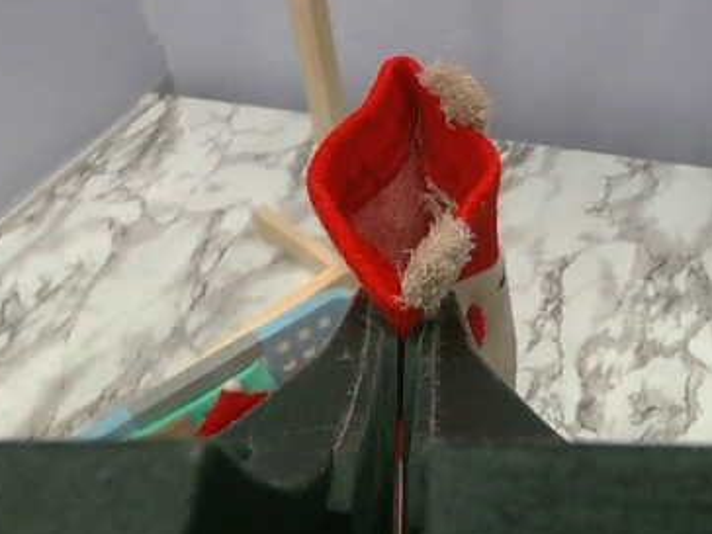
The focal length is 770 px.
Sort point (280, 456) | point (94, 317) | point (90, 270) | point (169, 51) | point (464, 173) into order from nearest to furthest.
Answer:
point (280, 456), point (464, 173), point (94, 317), point (90, 270), point (169, 51)

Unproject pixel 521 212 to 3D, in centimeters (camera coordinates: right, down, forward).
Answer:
(14.2, -4.7, 64.8)

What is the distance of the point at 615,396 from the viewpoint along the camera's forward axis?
49.5cm

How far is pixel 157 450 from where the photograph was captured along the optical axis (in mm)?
36

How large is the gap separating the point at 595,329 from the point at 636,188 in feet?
0.568

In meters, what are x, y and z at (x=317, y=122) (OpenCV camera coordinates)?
(-0.024, -0.093, 0.492)

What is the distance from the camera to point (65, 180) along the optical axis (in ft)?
2.589

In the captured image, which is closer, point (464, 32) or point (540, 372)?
point (540, 372)

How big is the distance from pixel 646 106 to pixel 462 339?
2.144ft

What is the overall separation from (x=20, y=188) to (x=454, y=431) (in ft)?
2.551

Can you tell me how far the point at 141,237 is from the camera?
700 millimetres

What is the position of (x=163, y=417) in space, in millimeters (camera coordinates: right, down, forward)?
(-106, 83, 447)

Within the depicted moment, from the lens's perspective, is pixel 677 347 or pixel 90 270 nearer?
pixel 677 347

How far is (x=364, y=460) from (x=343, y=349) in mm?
32

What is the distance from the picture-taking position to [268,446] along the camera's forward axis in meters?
0.077

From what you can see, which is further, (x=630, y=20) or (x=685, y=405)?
(x=630, y=20)

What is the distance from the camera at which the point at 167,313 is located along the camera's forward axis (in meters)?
0.620

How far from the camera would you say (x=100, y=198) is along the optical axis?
756mm

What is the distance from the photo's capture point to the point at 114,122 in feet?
2.846

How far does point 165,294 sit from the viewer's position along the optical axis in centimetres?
63.8

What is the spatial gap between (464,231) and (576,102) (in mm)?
648

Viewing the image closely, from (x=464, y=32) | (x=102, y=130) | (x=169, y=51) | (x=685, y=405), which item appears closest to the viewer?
(x=685, y=405)

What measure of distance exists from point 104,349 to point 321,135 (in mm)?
244
